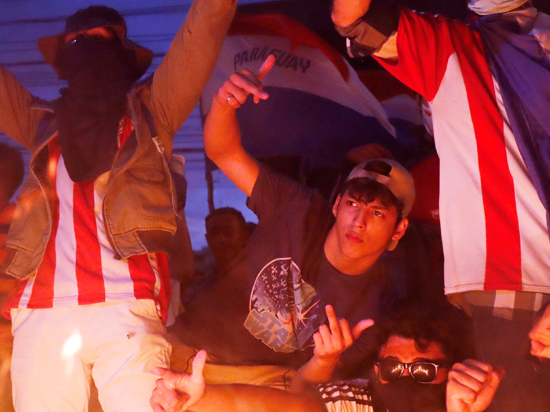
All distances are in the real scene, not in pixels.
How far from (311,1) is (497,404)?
746 centimetres

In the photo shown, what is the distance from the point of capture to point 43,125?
9.88 feet

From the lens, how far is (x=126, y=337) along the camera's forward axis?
8.71ft

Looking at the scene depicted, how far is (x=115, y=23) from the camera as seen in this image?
3061 mm

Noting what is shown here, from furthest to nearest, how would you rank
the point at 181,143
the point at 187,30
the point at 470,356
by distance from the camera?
the point at 181,143
the point at 470,356
the point at 187,30

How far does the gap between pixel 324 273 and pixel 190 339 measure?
27.0 inches

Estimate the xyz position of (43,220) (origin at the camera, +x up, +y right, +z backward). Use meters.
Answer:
(-0.06, -0.89, -2.84)

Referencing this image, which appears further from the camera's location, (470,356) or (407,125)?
(407,125)

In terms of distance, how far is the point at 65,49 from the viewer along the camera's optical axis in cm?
304

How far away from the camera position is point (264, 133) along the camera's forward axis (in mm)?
6001

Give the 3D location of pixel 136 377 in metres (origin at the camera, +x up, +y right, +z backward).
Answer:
(-0.60, -0.48, -2.59)

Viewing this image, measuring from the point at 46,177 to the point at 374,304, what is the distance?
1.50 meters

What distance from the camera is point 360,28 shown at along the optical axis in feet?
8.12

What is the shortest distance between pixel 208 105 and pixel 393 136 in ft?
5.17

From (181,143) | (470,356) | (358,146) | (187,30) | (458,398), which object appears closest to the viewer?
(458,398)

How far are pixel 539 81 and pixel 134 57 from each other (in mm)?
1585

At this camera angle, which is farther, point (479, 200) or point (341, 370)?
point (341, 370)

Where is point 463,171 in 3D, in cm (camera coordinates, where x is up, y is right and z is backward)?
(12, 63, -256)

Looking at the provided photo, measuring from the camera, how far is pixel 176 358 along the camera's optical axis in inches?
126

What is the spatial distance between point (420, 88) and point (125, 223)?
117 centimetres

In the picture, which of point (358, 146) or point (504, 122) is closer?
point (504, 122)

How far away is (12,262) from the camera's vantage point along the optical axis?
2802mm

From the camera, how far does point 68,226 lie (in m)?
2.83
